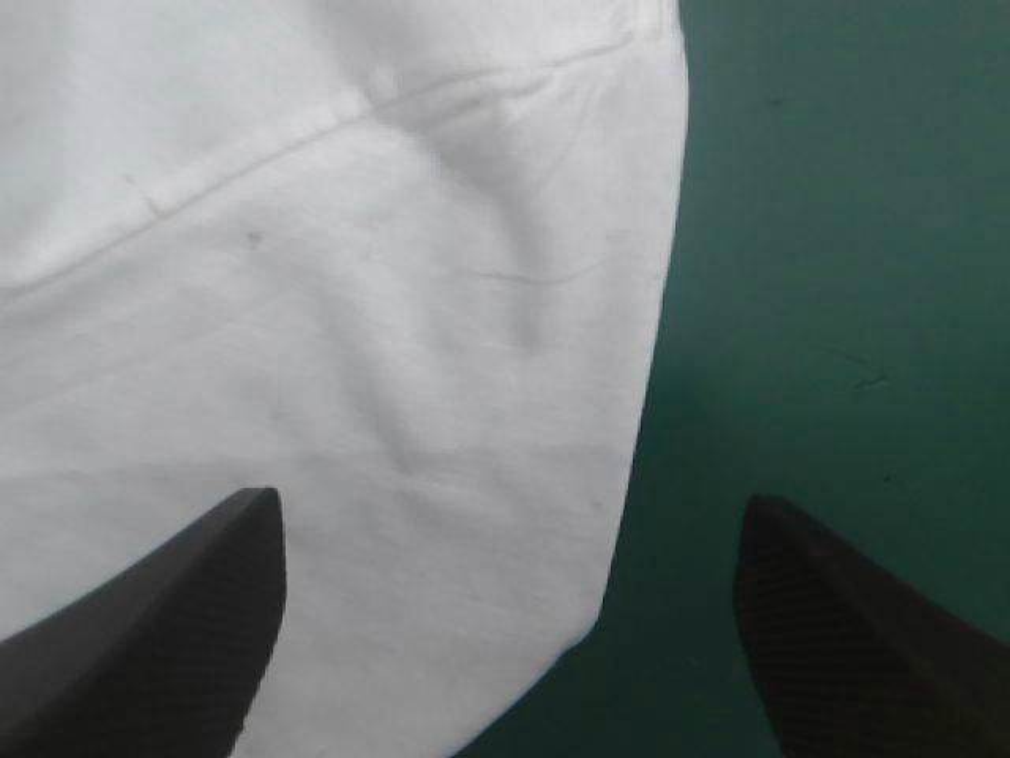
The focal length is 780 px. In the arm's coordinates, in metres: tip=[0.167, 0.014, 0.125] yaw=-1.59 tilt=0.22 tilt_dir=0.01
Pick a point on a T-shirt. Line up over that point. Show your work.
T-shirt: at (316, 363)
Where the gripper would land: (510, 453)
Offset right in the image ≈ -0.042 m
Offset up in the image ≈ 0.019 m
Image right, in the arm's axes = (cos(yaw), sin(yaw)) = (cos(-1.59), sin(-1.59)) = (-0.019, -1.000)
Image up, in the arm's axes = (-sin(yaw), cos(yaw)) = (1.000, -0.019)
Move = offset right × image right + offset up × image up = -0.042 × (-0.019, -1.000) + 0.019 × (1.000, -0.019) = (0.020, 0.042) m
New position = tip + move = (0.167, 0.014) + (0.020, 0.042) = (0.187, 0.056) m
Distance to move = √(0.020² + 0.042²) = 0.047 m
Lined up already (within 0.02 m)? 0.047 ≥ 0.02, so no
